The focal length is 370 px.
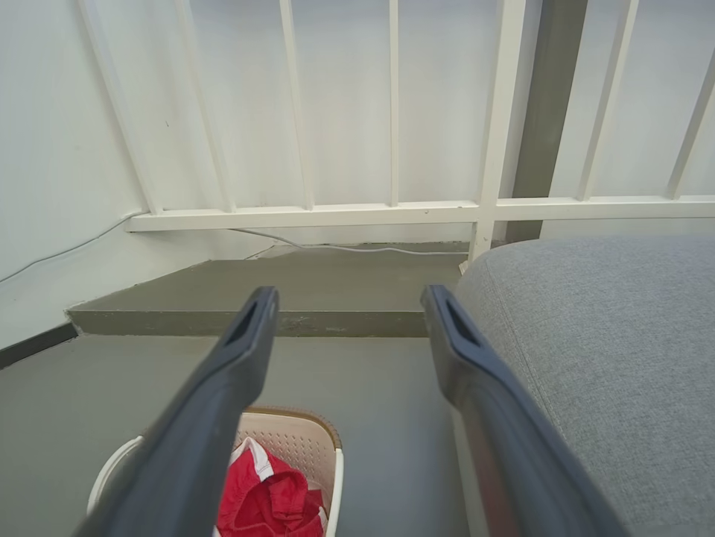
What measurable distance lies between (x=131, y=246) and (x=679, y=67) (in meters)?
1.288

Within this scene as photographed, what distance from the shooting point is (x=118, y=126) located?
80.2 centimetres

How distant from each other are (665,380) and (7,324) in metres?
1.181

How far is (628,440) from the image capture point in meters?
0.254

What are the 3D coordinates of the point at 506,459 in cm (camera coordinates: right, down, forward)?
(2.5, 3.3, 6.3)

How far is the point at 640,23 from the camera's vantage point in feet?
2.241

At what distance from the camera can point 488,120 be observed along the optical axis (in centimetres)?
74.5

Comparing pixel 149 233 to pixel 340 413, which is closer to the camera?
pixel 340 413

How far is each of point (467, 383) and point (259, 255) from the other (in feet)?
3.619

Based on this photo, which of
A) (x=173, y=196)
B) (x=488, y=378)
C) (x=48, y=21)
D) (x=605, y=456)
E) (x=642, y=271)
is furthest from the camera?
(x=173, y=196)

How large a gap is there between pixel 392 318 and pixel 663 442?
59.0 centimetres

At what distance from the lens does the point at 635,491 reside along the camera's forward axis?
22.9 cm

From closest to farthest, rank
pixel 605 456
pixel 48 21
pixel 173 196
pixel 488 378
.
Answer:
pixel 488 378 → pixel 605 456 → pixel 48 21 → pixel 173 196

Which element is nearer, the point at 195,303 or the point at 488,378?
the point at 488,378

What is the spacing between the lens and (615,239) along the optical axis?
477mm

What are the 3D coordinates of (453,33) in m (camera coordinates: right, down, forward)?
(0.220, -0.540, 0.832)

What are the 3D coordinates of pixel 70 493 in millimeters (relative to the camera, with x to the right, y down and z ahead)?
(-473, 372, 556)

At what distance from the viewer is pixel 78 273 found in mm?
856

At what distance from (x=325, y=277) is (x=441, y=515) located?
0.583m

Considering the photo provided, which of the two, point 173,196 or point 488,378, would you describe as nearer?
point 488,378

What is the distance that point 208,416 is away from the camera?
6.7 centimetres

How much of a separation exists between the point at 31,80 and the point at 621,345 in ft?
3.461

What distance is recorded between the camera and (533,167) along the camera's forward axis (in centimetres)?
99.2
